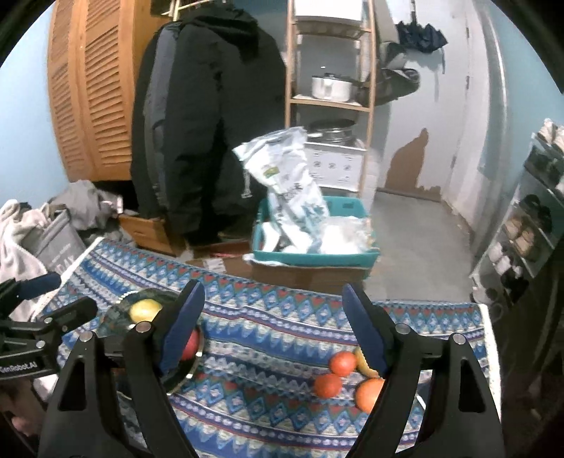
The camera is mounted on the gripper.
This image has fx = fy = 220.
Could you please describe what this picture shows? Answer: A robot gripper reaches over a table with a patterned blue cloth, some round fruit and a dark bowl, in a room with hanging jackets, storage shelves and a shoe rack.
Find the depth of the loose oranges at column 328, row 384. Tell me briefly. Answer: The loose oranges at column 328, row 384 appears at a camera distance of 26.1 centimeters.
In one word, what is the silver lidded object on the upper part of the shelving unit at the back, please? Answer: Pot
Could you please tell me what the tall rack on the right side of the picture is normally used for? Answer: Storing shoes
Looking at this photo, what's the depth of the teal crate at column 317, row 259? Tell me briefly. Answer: The teal crate at column 317, row 259 has a depth from the camera of 55.7 centimeters.
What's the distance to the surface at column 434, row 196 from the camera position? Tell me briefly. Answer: In camera coordinates, the surface at column 434, row 196 has a depth of 145.2 centimeters.
